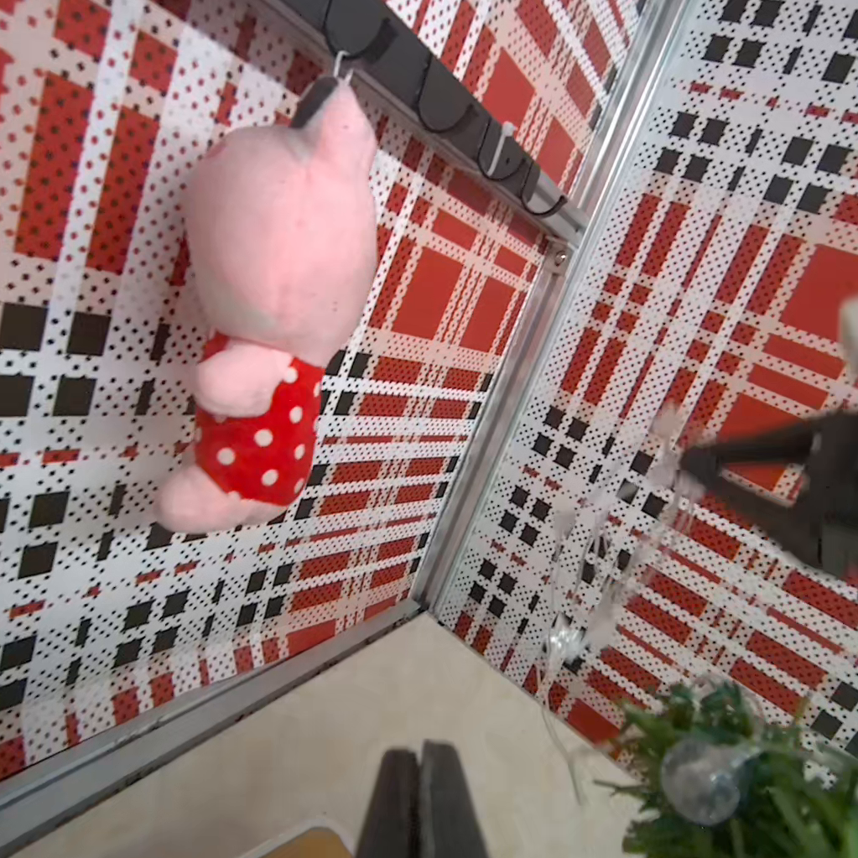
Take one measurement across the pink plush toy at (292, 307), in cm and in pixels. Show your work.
Physical span ≈ 7.3 cm
Endpoints: (199, 299), (360, 313)
Span in the image = √((360 - 199)² + (313 - 299)²) = 162 px
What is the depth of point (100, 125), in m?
0.247
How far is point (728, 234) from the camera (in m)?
0.568
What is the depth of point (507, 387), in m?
0.679
